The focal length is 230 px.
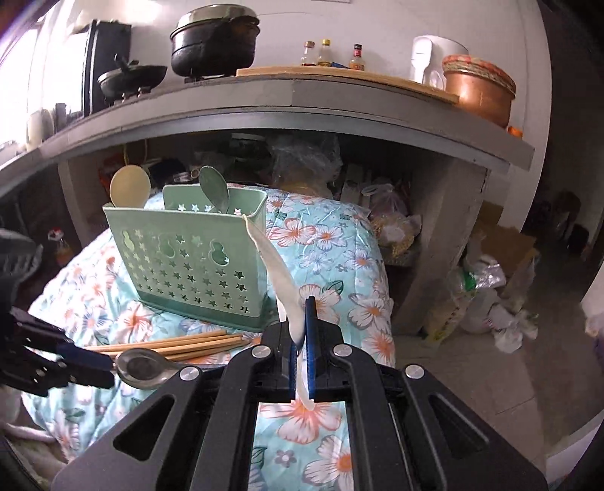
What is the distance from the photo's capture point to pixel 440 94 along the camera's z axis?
0.303m

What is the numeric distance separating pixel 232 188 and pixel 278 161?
0.485 metres

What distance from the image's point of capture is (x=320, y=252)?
0.353 m

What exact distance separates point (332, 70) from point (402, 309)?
0.713 m

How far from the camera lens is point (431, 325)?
722 mm

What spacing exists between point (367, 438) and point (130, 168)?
1.070 ft

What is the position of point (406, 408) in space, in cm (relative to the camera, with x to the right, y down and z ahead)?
(3.4, 5.1, 5.6)

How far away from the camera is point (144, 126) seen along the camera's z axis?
0.437 metres

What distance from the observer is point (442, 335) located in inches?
28.10

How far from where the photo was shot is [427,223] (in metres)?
0.580

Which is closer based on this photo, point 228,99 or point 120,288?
point 120,288

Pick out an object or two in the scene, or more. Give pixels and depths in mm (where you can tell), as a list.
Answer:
- grey spoon (214, 189): 220 mm
- white ceramic spoon (279, 276)
- cream spoon (130, 186): 229 mm
- copper pot (478, 91)
- black pot (213, 38)
- grey shelf (295, 98): 372 mm

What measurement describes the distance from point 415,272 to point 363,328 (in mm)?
469

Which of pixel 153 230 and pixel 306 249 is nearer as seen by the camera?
pixel 153 230

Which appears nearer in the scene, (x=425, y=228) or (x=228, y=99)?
(x=228, y=99)

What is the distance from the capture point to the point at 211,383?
2.61 inches

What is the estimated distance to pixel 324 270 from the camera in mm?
319

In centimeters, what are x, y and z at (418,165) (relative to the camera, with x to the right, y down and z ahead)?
(38.8, -27.2, 65.0)
